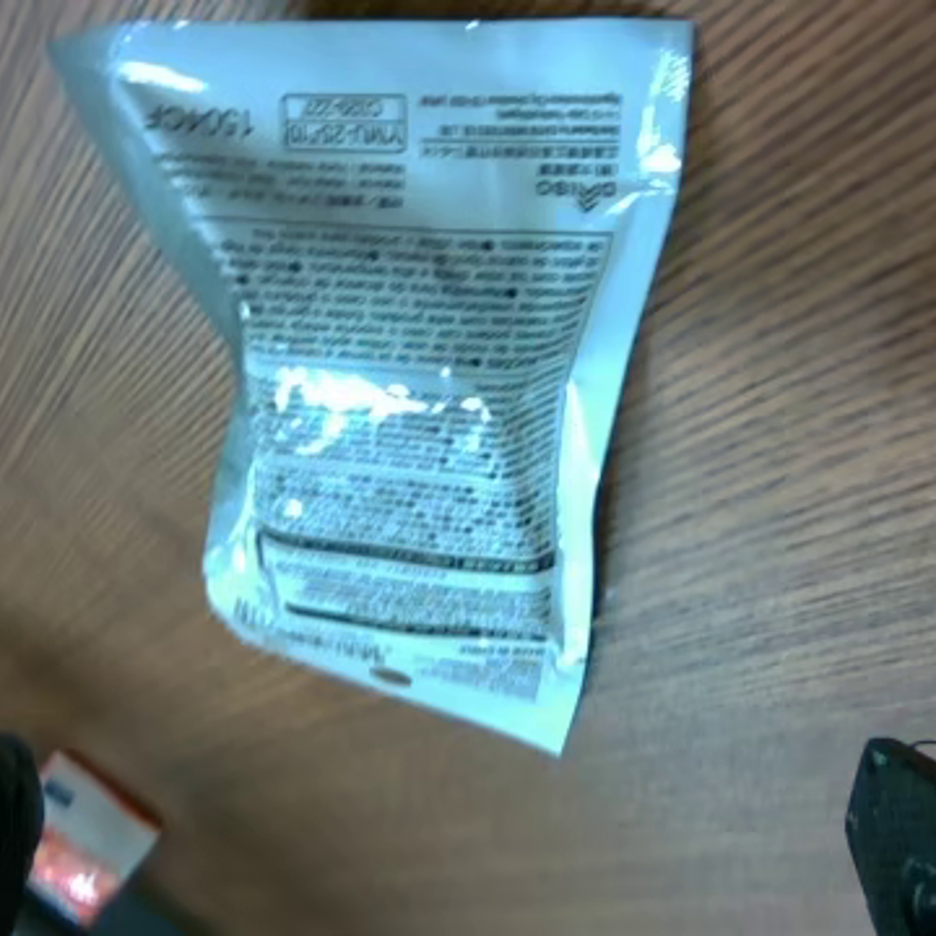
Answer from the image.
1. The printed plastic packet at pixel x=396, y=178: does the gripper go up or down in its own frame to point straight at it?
up
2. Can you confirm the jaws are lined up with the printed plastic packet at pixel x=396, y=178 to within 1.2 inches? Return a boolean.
false
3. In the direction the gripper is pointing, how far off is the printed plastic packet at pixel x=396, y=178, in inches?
1.6
